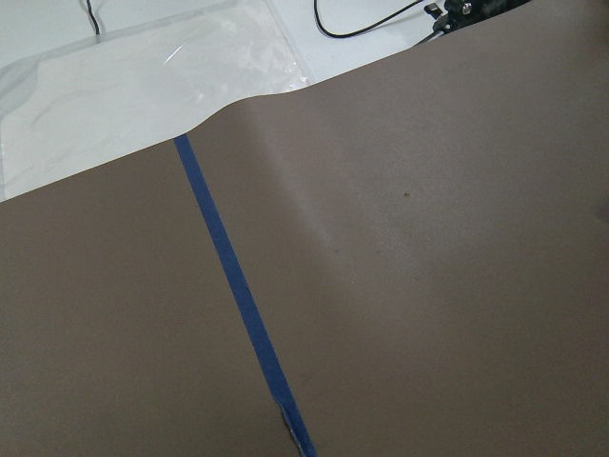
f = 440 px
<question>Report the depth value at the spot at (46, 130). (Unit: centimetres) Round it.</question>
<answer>47 centimetres.</answer>
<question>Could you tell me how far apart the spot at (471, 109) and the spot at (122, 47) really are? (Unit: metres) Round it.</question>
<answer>0.42 metres.</answer>
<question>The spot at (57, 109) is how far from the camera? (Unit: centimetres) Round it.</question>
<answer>48 centimetres.</answer>
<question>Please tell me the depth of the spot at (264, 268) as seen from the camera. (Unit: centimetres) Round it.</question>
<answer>27 centimetres.</answer>
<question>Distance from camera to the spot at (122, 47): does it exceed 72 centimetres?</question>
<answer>No.</answer>
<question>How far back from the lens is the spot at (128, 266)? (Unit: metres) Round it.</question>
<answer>0.28 metres.</answer>
